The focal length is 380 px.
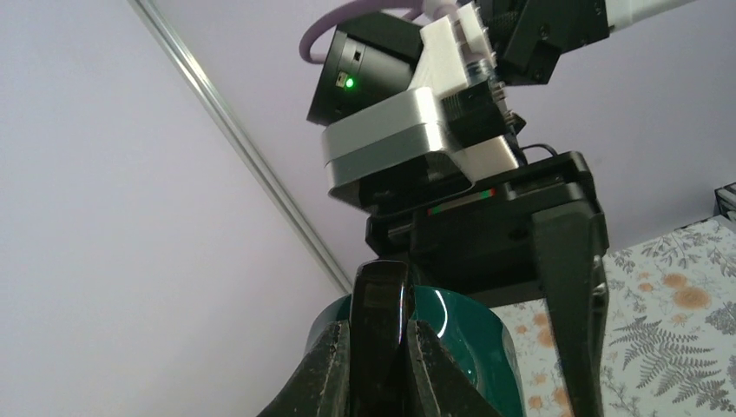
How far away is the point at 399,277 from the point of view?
0.09m

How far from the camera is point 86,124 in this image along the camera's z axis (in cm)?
49.0

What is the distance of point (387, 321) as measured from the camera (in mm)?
85

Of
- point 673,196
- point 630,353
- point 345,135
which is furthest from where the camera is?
point 673,196

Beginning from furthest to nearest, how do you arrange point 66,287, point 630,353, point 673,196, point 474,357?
1. point 673,196
2. point 630,353
3. point 66,287
4. point 474,357

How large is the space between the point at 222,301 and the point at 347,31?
484 mm

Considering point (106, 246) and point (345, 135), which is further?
point (106, 246)

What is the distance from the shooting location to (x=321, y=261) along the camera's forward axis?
2.749 ft

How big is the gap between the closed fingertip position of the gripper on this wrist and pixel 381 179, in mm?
55

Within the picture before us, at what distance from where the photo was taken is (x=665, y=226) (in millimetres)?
705

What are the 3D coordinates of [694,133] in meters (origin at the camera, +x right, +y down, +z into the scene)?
(0.554, -0.126, 0.633)

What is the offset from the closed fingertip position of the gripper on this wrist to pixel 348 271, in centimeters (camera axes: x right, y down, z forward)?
(-5.0, 11.2, 76.8)

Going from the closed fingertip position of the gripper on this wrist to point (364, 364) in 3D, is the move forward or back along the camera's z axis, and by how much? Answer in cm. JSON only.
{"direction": "back", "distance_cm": 2.7}

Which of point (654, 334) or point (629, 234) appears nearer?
point (654, 334)

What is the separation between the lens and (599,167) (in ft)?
2.23

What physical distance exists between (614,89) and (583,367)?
656 mm

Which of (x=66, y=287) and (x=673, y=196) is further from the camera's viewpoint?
(x=673, y=196)

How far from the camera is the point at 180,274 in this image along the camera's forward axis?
0.52 metres

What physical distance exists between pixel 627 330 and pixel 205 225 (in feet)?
2.15

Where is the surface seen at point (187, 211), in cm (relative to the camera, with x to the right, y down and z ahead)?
(-27.9, 0.6, 57.4)

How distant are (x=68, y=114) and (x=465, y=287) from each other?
544mm

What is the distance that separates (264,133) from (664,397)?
0.75 meters

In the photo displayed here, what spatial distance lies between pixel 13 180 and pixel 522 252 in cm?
50.1

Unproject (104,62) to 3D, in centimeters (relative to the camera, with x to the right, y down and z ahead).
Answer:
(-39.8, -21.7, 55.8)

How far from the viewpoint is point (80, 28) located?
548 millimetres

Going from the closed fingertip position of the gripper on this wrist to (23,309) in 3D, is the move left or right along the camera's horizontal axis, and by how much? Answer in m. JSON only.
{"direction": "left", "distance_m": 0.331}

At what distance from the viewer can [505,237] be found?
0.504ft
